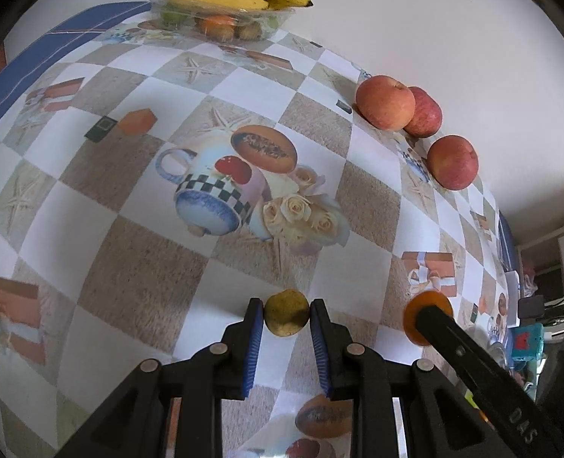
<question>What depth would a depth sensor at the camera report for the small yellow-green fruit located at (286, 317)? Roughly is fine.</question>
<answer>4 inches</answer>
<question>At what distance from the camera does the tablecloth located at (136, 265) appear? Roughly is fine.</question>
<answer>4 inches</answer>
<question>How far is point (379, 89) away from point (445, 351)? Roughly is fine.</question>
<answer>10 inches</answer>
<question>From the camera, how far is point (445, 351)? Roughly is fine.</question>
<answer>3 inches</answer>
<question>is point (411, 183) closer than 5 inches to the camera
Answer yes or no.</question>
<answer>no</answer>
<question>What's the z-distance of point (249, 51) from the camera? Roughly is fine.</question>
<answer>9 inches</answer>
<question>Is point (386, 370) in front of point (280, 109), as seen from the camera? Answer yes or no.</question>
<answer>yes</answer>
